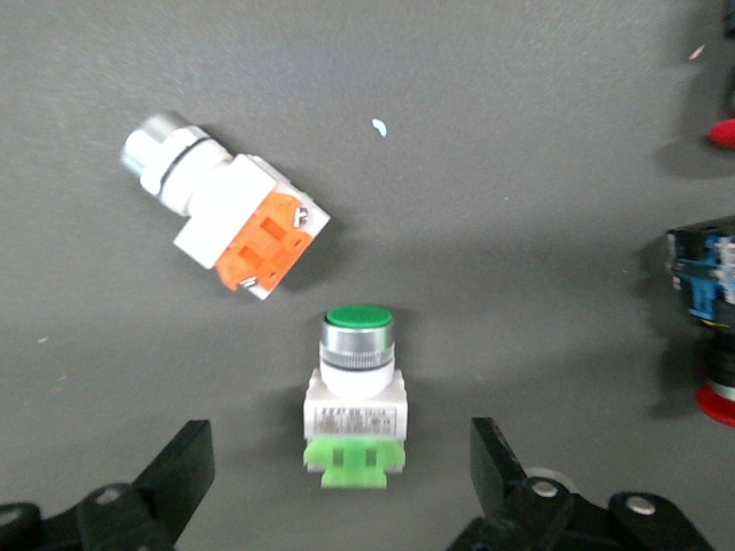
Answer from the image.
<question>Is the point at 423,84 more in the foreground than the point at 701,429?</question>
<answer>yep</answer>
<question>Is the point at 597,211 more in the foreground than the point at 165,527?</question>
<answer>nope</answer>
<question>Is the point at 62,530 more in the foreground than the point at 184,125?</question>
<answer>yep</answer>
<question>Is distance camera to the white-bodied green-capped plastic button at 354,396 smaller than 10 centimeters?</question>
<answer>nope</answer>
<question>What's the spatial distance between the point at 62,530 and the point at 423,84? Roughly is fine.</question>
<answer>17 centimeters</answer>
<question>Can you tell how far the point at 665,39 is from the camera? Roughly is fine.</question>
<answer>Looks like 16 centimeters.</answer>
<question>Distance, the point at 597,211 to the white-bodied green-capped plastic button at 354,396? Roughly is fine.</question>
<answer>I'd say 12 centimeters.</answer>
